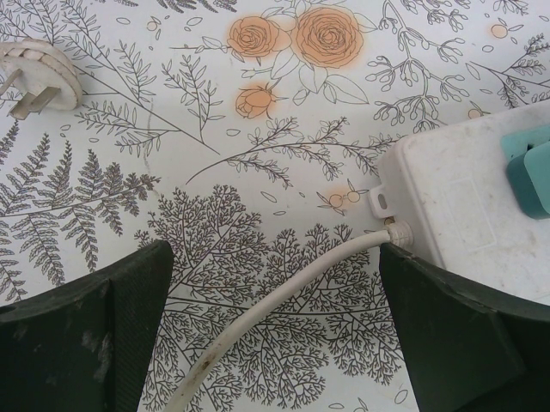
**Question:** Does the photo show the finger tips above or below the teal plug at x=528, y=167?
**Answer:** below

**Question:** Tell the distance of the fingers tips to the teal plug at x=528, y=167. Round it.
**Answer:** 4 in

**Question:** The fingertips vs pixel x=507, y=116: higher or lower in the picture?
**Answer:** lower

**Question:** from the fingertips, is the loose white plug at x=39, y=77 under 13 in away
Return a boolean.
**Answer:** true

